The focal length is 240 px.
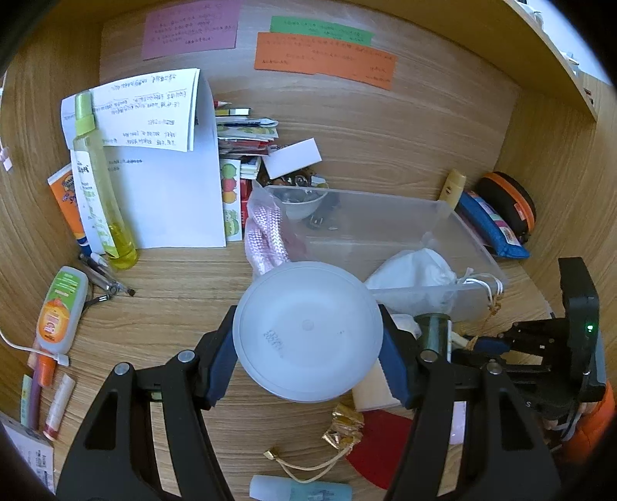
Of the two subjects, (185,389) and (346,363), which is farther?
(346,363)

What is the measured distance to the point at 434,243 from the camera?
0.33 metres

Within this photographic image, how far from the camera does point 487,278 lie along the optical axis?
21.0cm

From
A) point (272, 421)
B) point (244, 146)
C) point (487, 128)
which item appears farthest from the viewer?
point (487, 128)

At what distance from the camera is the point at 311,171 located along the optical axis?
33.6 cm

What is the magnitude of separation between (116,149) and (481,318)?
489 mm

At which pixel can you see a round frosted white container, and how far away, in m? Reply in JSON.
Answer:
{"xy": [309, 332], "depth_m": 0.093}

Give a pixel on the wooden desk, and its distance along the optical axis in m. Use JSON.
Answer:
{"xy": [185, 293], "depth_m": 0.227}

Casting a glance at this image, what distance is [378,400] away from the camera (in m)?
0.13

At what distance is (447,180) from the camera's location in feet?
1.29

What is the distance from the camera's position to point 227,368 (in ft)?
0.28

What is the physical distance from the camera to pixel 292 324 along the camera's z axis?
0.09 metres

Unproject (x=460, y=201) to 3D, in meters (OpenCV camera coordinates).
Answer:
(0.300, -0.094, 0.394)

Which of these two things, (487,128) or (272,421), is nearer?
(272,421)

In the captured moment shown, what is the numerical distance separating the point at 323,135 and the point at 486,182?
34.8 centimetres

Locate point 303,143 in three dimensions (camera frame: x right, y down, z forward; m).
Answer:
(-0.007, -0.134, 0.278)

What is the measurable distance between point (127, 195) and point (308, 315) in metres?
0.26

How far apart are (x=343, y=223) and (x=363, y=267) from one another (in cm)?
6.6

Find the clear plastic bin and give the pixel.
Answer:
(386, 216)

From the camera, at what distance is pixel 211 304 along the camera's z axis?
0.731 ft
